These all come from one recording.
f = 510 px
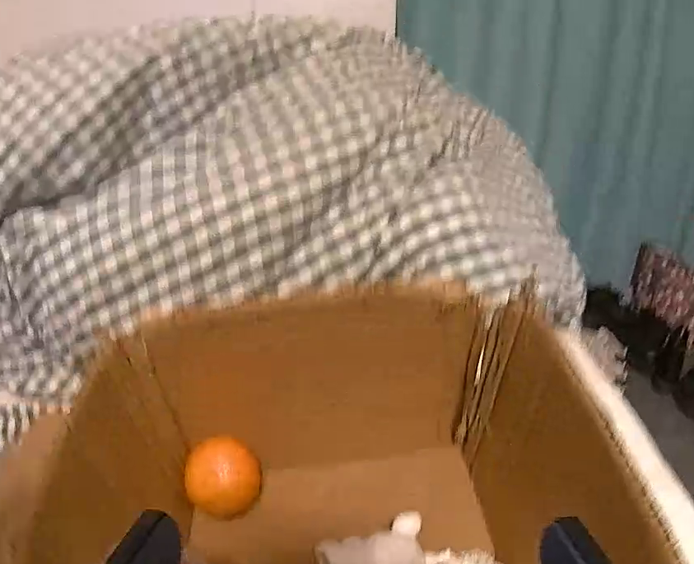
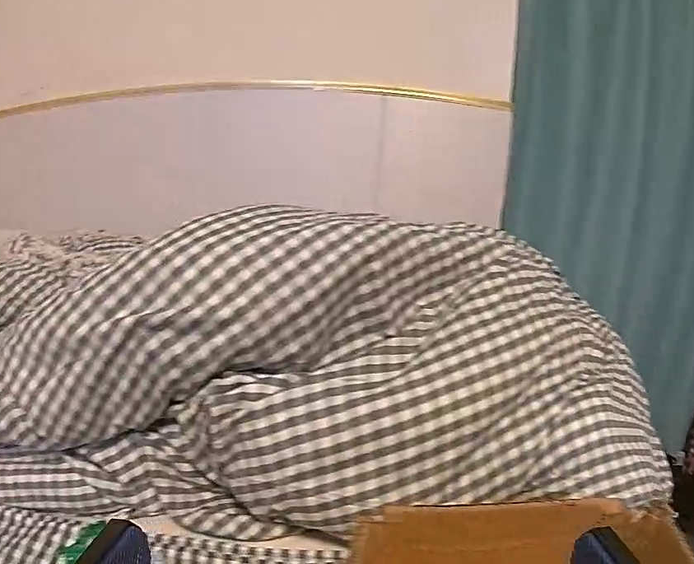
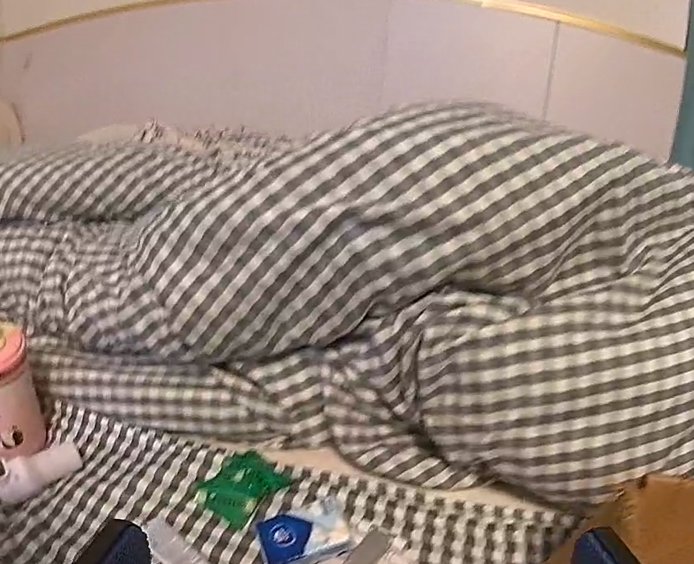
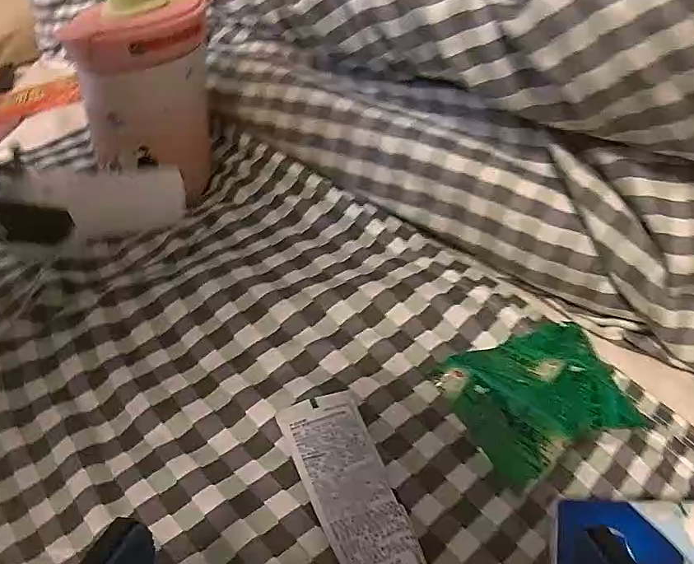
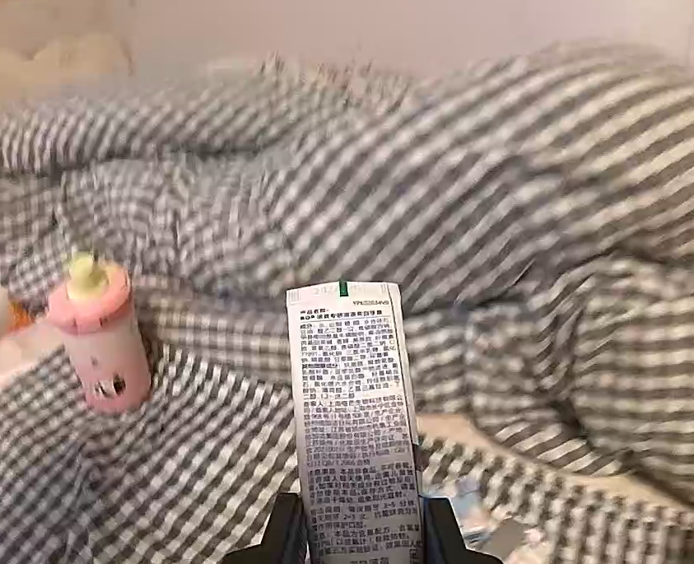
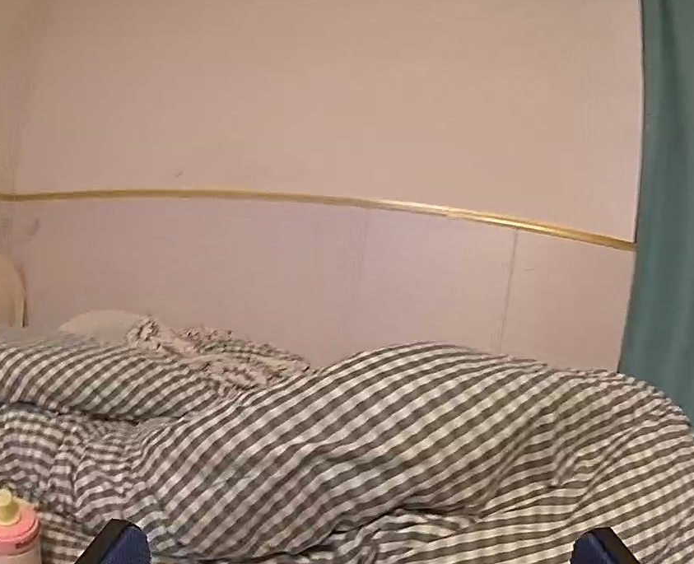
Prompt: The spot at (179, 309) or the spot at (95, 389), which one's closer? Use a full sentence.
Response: Between the spot at (95, 389) and the spot at (179, 309), the one that comes first in depth is the spot at (95, 389).

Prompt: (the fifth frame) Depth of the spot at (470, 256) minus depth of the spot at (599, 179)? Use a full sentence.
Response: Relative to the spot at (599, 179), the spot at (470, 256) is further back by 2.6 inches.

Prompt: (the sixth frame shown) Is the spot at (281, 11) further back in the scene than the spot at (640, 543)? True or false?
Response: True

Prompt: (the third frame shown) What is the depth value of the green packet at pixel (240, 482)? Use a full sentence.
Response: The green packet at pixel (240, 482) appears at a camera distance of 16.9 inches.

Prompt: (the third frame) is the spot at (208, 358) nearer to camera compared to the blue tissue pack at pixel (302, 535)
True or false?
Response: False

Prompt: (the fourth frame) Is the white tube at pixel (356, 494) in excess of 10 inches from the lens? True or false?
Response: False

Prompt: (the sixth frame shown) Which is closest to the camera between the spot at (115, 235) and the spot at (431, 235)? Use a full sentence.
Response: Depth-wise, of the spot at (115, 235) and the spot at (431, 235), the nearer is the spot at (431, 235).

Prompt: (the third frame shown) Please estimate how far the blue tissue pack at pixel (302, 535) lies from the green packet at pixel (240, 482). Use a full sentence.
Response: A string stretched from the blue tissue pack at pixel (302, 535) to the green packet at pixel (240, 482) would measure 3.7 inches.

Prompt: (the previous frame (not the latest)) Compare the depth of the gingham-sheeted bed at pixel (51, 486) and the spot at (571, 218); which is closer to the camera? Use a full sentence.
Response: The gingham-sheeted bed at pixel (51, 486) and the spot at (571, 218) differ in depth, and the closer of them is the spot at (571, 218).

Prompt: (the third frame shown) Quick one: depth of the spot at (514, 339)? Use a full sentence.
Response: The camera is separated from the spot at (514, 339) by 15.5 inches.

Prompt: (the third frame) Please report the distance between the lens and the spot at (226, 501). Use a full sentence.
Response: In camera coordinates, the spot at (226, 501) has a depth of 16.3 inches.

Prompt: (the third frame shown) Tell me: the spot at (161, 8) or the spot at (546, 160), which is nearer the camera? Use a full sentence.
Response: Between the spot at (161, 8) and the spot at (546, 160), the one more in the foreground is the spot at (546, 160).

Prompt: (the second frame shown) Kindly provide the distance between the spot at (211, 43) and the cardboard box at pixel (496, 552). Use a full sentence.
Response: The real-world distance between the spot at (211, 43) and the cardboard box at pixel (496, 552) is approximately 51.8 inches.

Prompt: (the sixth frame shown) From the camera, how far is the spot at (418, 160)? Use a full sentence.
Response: The distance from the camera to the spot at (418, 160) is 52.2 inches.

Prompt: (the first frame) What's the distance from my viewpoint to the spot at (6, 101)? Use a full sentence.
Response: Seen from the camera, the spot at (6, 101) lies at a depth of 14.3 inches.

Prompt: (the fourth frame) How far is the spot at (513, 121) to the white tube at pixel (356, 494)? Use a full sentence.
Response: The distance of the spot at (513, 121) from the white tube at pixel (356, 494) is about 7.9 inches.

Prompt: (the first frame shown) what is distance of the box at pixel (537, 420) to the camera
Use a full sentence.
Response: The box at pixel (537, 420) appears at a camera distance of 10.1 inches.

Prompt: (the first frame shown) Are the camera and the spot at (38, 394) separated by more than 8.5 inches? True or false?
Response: True

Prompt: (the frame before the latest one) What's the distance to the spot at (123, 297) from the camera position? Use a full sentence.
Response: The spot at (123, 297) lies at roughly 17.1 inches from the camera.

